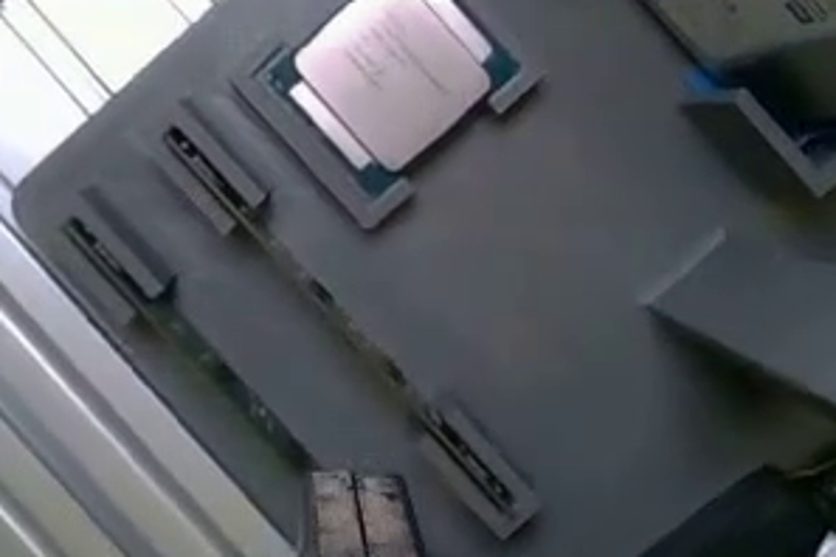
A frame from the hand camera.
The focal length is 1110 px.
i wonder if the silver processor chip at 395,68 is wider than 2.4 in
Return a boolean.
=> False
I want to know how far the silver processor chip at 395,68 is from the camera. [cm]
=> I'd estimate 29.5 cm.
